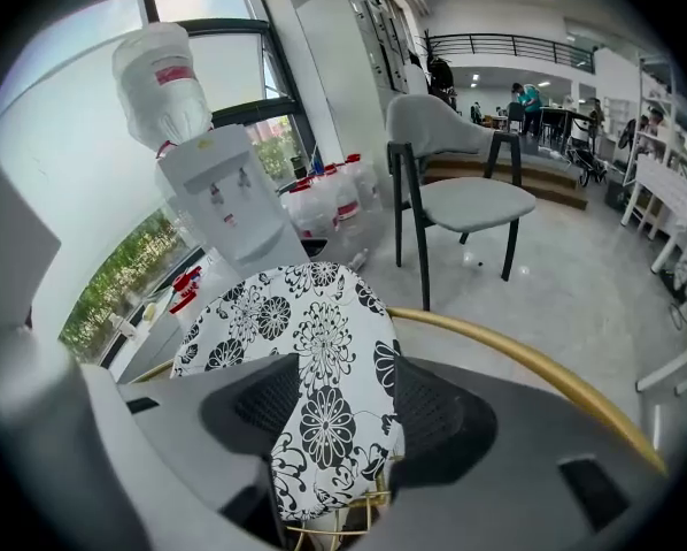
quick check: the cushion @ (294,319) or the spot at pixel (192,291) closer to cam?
cushion @ (294,319)
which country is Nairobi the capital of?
Kenya
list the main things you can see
floral-patterned cushion, grey chair, water dispenser, water bottles, windows, steps, tables, people, gripper
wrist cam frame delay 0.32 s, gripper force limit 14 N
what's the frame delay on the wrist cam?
The wrist cam frame delay is 0.32 s.
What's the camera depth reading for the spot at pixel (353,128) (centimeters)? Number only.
105.7
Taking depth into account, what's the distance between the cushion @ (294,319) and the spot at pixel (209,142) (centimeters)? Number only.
55.7
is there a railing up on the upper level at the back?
yes, a black one
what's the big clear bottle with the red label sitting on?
It's sitting on top of the white water dispenser.
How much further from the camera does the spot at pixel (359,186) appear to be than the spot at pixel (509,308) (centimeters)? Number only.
60.4
